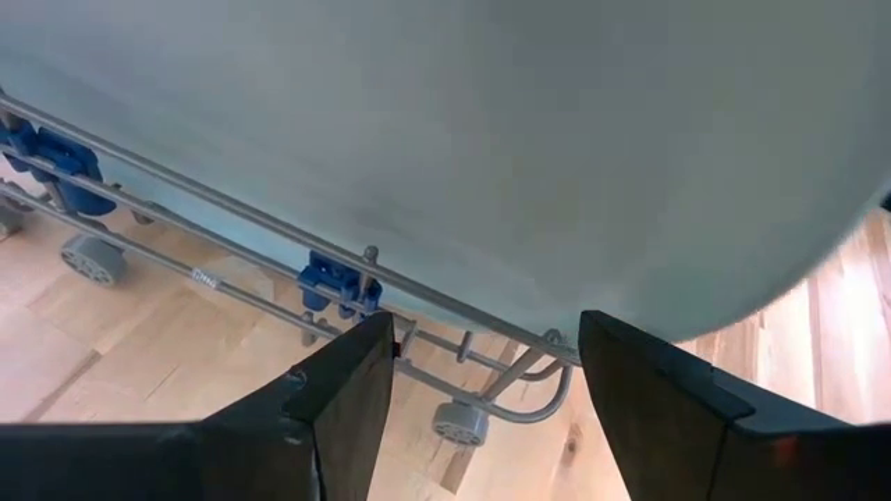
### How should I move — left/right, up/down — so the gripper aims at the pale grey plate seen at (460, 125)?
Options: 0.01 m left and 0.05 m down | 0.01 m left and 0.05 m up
0.01 m left and 0.05 m up

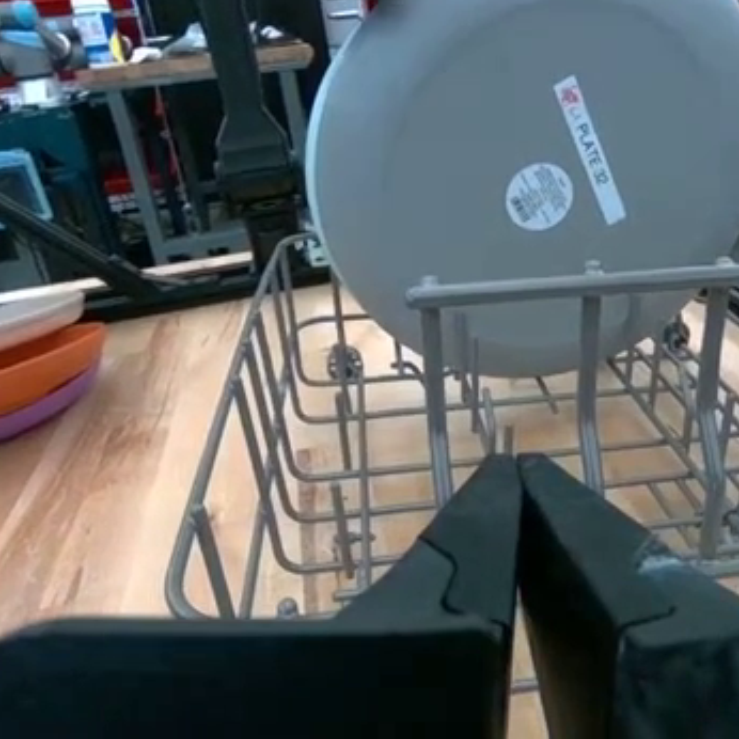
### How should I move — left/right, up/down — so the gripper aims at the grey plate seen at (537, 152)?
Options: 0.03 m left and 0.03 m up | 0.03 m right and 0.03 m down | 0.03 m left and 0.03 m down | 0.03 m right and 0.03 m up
0.03 m right and 0.03 m up

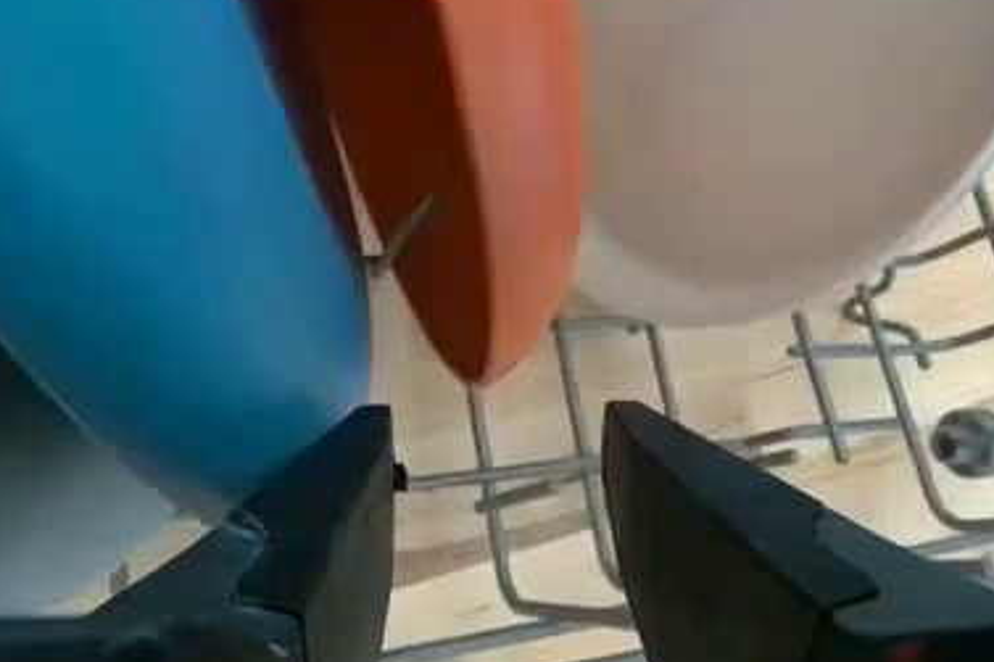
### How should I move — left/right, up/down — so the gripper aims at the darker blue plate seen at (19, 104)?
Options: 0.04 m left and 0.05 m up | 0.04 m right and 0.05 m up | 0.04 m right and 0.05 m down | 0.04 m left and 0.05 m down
0.04 m left and 0.05 m up

